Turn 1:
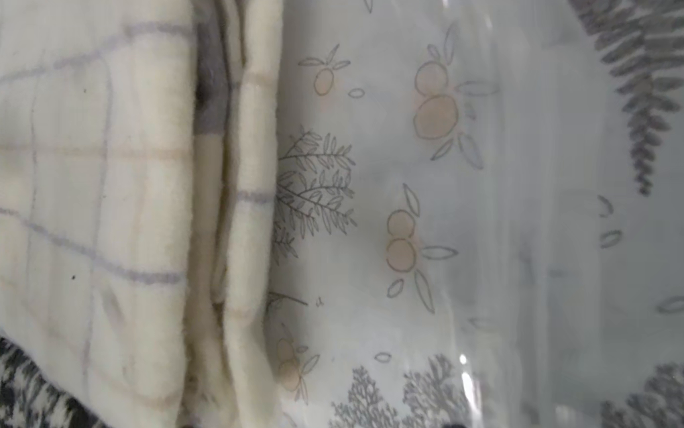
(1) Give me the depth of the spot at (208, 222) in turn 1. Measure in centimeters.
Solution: Approximately 13.8 cm
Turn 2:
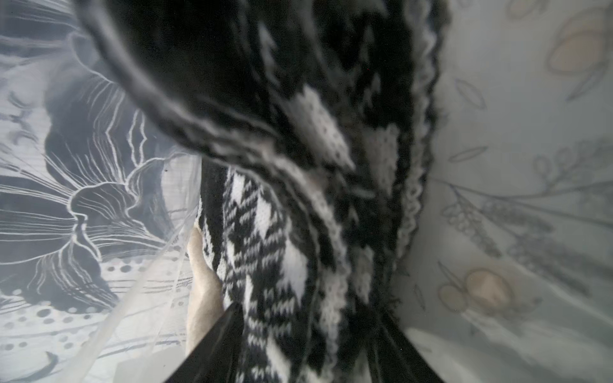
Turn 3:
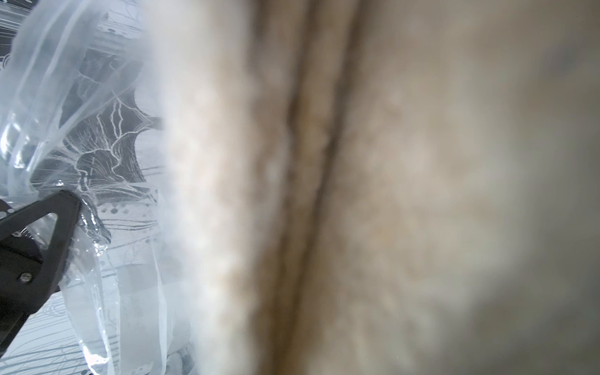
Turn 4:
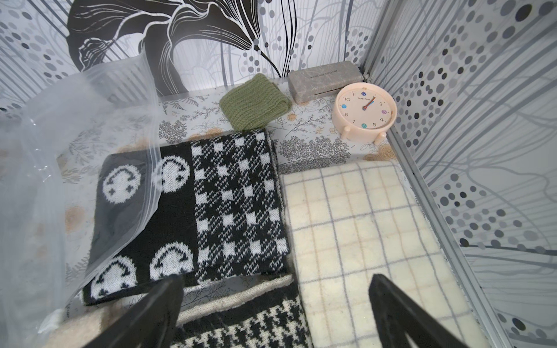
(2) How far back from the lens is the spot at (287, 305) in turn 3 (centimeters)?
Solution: Approximately 7.6 cm
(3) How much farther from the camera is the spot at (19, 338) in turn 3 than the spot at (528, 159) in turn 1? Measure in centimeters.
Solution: 44.9 cm
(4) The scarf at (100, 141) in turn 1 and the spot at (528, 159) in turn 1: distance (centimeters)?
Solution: Approximately 12.6 cm
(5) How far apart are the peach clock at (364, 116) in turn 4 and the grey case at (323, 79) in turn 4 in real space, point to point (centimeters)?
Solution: Approximately 12.0 cm
